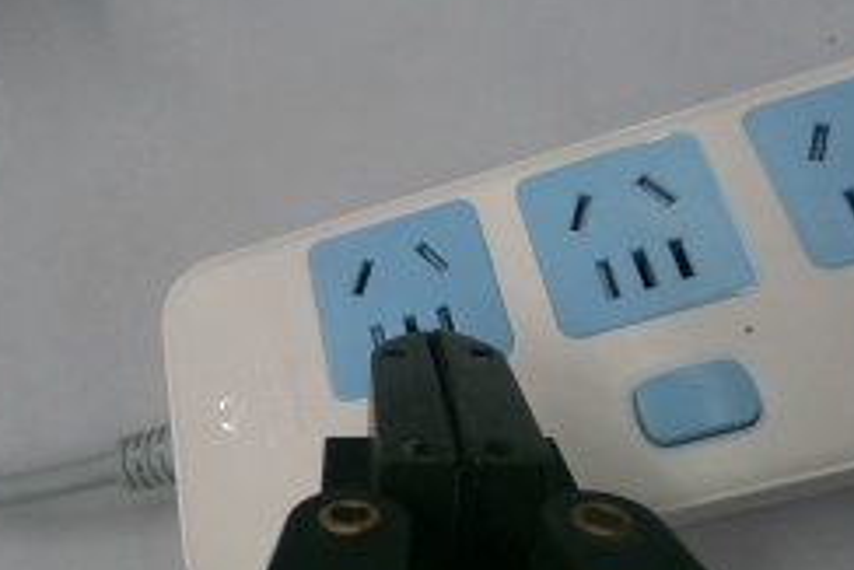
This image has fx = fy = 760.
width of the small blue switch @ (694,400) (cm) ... 1.1
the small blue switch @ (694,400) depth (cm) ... 12.2
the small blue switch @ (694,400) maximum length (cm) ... 1.8
